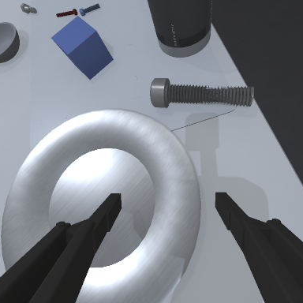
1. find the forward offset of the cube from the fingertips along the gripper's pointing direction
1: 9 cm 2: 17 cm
1
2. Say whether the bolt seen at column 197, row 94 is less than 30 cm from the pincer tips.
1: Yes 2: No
1
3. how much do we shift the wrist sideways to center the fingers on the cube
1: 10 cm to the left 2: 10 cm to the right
1
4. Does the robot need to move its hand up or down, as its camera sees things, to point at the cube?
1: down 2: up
2
